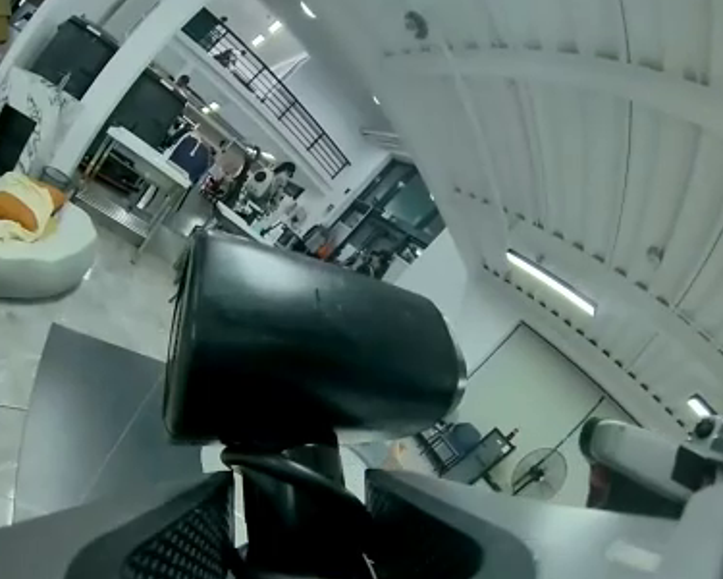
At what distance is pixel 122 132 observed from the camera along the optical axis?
164.0 centimetres

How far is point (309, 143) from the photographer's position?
8.659 meters

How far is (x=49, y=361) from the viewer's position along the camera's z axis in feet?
0.594

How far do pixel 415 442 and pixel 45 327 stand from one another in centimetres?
458.5

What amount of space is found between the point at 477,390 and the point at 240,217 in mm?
4381

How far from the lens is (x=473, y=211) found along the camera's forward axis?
4.139m

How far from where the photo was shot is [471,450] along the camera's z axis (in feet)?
11.594

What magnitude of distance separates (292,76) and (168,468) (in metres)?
9.870

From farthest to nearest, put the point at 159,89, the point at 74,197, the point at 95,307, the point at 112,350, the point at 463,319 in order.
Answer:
1. the point at 463,319
2. the point at 159,89
3. the point at 74,197
4. the point at 95,307
5. the point at 112,350

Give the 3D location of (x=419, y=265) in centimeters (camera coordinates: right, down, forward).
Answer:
(121.5, -51.3, 622.0)

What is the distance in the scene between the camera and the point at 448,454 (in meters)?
3.757

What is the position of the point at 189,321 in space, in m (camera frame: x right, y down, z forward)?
(-0.047, 0.008, 0.071)

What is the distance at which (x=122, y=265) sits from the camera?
5.731ft

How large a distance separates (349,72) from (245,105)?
3316 mm

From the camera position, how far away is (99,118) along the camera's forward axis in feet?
4.948

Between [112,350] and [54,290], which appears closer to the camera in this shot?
[112,350]

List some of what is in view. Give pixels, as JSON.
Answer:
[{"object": "hair dryer", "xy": [307, 358]}]

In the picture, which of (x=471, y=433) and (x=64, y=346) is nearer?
(x=64, y=346)
